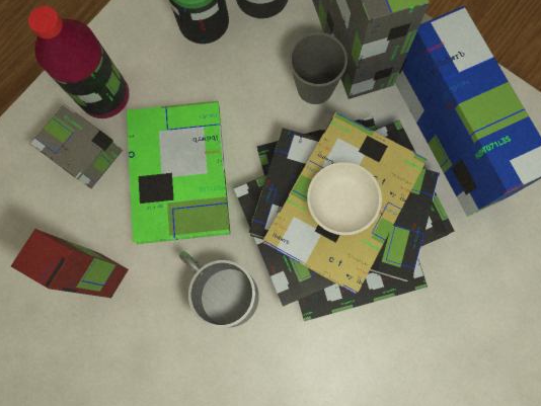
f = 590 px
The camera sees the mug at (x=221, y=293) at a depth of 29.1 in.
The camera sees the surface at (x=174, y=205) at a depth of 29.6 in.
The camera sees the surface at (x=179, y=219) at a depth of 29.4 in.
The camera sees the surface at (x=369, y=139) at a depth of 26.7 in.
